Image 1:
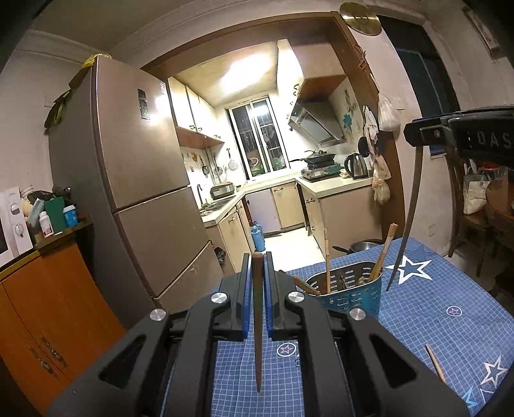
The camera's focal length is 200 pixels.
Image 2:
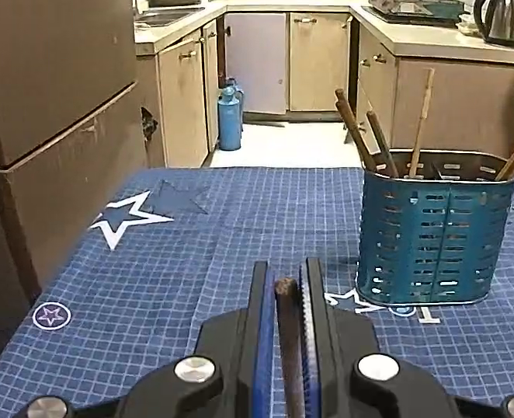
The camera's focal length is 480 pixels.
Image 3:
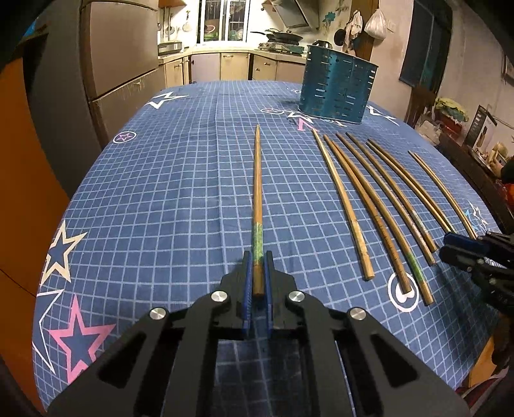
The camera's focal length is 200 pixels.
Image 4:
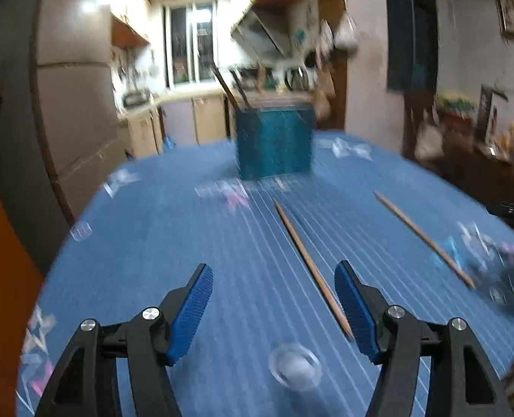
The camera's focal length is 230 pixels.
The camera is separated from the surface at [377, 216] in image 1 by 143 cm.
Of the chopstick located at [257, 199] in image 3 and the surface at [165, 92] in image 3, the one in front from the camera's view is the chopstick located at [257, 199] in image 3.
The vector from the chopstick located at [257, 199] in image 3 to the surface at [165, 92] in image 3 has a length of 49 cm.
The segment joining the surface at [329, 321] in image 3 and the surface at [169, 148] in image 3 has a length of 24 cm.
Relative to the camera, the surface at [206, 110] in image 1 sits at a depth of 250 cm.
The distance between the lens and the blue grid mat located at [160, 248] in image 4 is 29 cm.
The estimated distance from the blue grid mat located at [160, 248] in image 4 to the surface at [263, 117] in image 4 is 26 cm.
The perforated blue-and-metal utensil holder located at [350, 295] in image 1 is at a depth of 29 cm.
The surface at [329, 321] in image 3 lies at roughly 6 cm from the camera.
